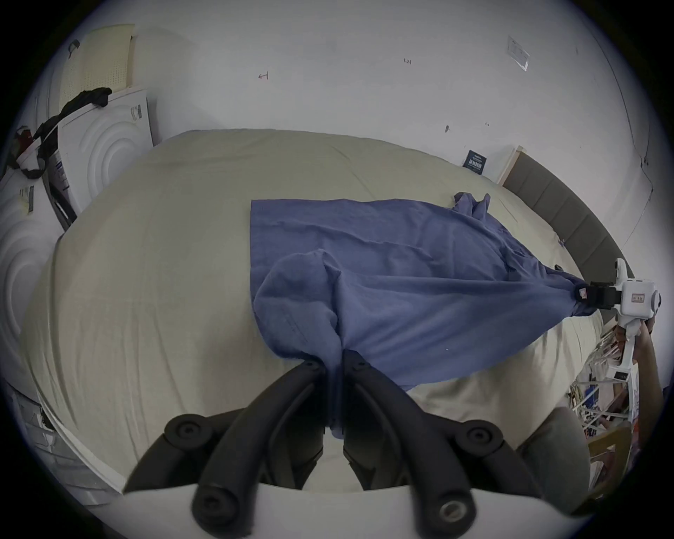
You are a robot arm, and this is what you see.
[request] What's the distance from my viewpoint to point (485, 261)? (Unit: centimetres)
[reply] 29.3
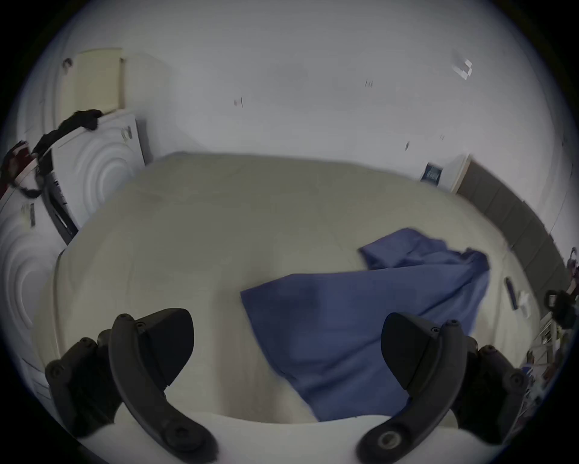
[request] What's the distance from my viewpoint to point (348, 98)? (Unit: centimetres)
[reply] 64.9
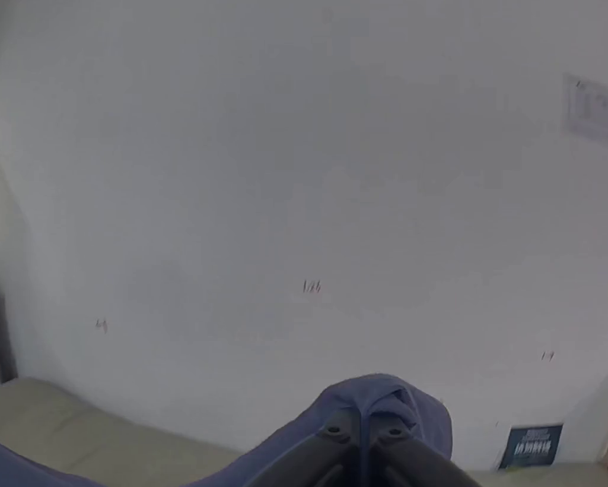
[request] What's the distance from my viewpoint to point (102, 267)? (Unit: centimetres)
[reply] 88.1
